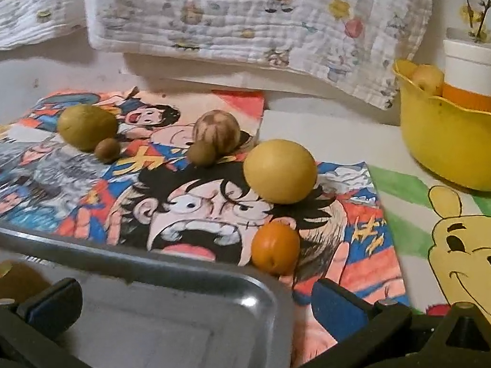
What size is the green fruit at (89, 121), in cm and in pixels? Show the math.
True span ≈ 5.4 cm
Opposite edges: (76, 149), (97, 106)
Span in the image = √((97 - 76)² + (149 - 106)²) = 48 px
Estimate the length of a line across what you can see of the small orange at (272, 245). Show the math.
True span ≈ 3.4 cm
Opposite edges: (254, 237), (300, 257)
Span in the image = √((300 - 254)² + (257 - 237)²) = 50 px
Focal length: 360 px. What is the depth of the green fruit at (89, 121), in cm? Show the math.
Distance from the camera = focal length × true span / span in the image = 360 × 5.4 / 48 = 40.5 cm
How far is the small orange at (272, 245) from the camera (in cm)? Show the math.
Distance from the camera = focal length × true span / span in the image = 360 × 3.4 / 50 = 24.5 cm
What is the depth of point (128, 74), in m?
0.51
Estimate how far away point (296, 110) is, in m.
0.48
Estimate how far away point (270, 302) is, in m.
0.20
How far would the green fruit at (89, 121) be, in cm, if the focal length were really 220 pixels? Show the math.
Distance from the camera = focal length × true span / span in the image = 220 × 5.4 / 48 = 24.8 cm
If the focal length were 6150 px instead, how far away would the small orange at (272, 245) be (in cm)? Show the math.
Distance from the camera = focal length × true span / span in the image = 6150 × 3.4 / 50 = 418.2 cm
